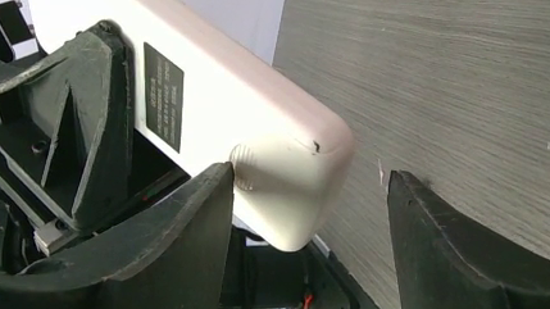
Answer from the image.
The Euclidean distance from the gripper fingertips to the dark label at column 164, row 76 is 5.2 cm.
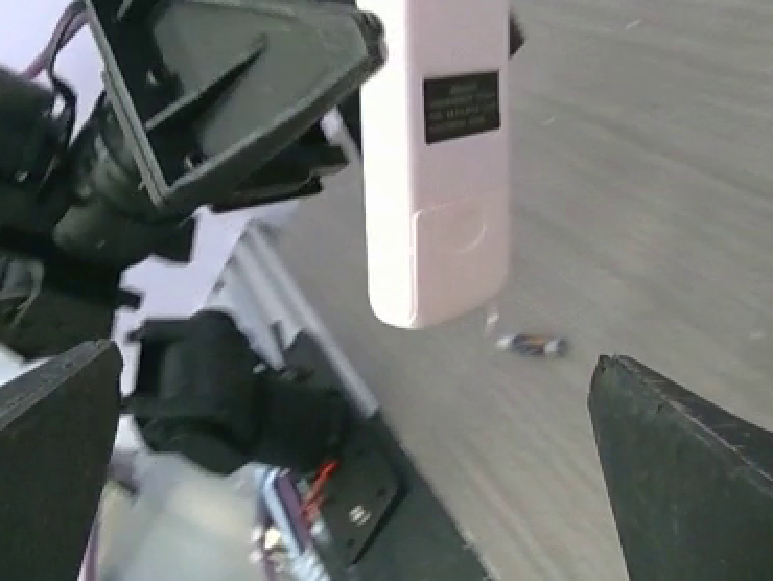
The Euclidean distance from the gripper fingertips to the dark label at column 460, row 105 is 9.4 cm.
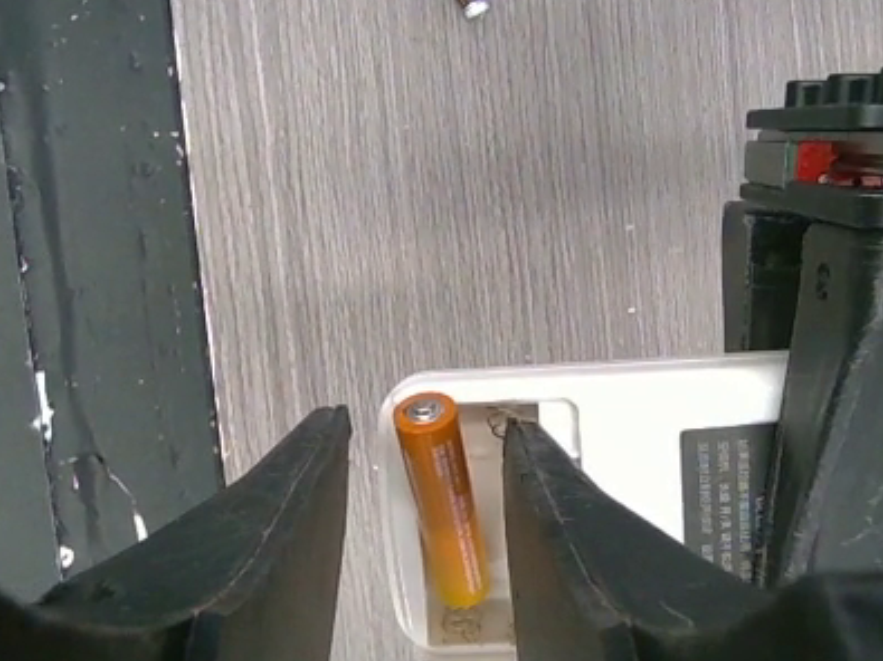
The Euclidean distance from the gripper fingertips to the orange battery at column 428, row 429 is 1.2 cm.
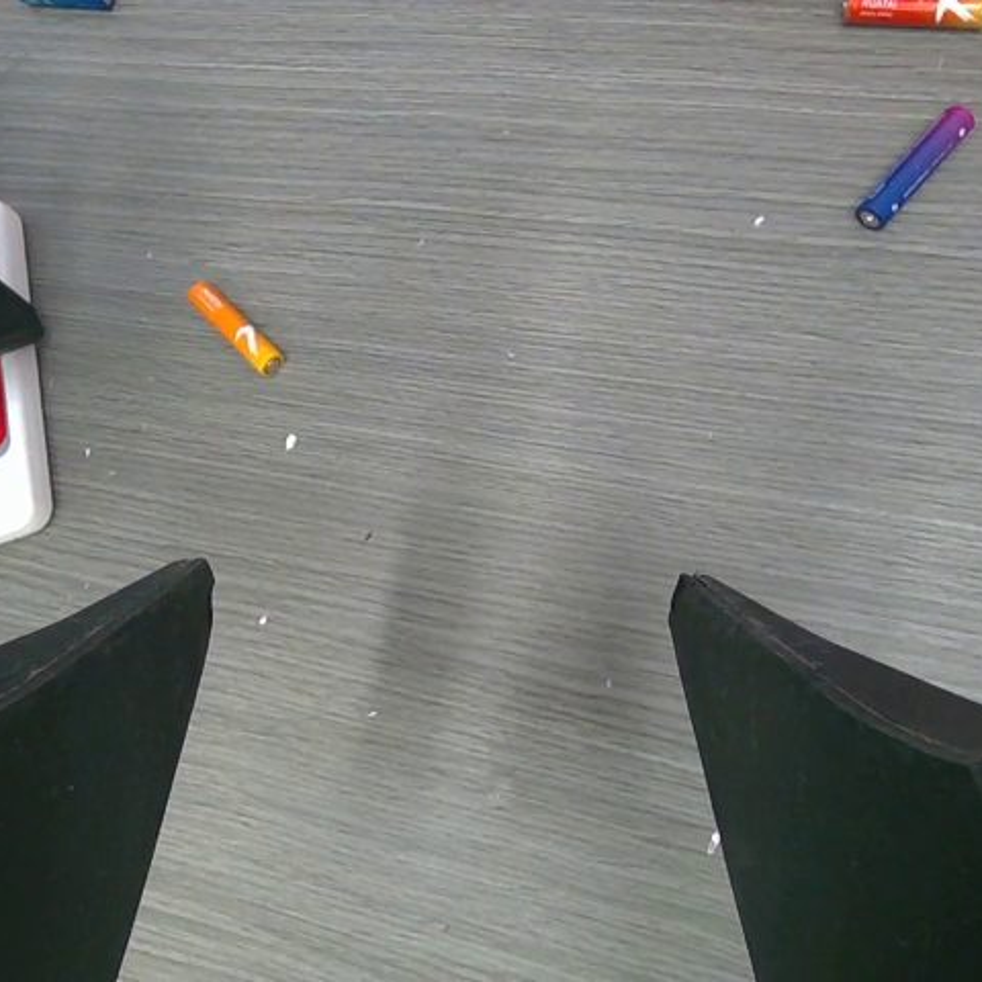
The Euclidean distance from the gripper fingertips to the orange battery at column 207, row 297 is 18.2 cm.
